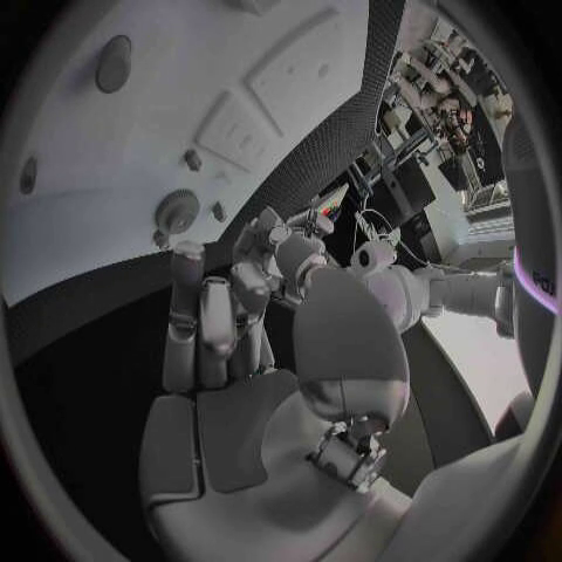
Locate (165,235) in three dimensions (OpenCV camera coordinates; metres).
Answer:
(-0.150, -0.048, 0.180)

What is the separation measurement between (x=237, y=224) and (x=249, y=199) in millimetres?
73

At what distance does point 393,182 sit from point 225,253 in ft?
3.770

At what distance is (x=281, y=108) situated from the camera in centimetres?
14.5

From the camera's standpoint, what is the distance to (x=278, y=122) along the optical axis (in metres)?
0.163

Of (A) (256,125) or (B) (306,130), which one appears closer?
(A) (256,125)

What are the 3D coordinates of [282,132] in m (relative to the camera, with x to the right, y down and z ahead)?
(0.009, -0.168, 0.187)

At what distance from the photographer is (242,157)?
0.585 feet

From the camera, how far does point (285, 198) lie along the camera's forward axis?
1.408 feet

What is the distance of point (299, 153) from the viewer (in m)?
0.270

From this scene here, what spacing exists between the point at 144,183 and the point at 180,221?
0.066 meters

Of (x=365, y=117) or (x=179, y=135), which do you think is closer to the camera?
(x=179, y=135)

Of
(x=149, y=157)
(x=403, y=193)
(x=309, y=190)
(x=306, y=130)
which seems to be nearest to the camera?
(x=149, y=157)

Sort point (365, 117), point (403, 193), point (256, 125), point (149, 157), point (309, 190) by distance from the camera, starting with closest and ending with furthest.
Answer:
point (149, 157) → point (256, 125) → point (365, 117) → point (309, 190) → point (403, 193)

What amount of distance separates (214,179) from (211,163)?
1.12 inches

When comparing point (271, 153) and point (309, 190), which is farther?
point (309, 190)

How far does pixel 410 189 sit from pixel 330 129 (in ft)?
3.332

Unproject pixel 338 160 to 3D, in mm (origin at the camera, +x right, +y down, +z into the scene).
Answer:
(195, -298, 417)

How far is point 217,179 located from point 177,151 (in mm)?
79

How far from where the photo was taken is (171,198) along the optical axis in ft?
0.492

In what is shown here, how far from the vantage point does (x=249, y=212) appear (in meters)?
0.356

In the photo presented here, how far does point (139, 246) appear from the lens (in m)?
0.168

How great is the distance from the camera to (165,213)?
0.153 m
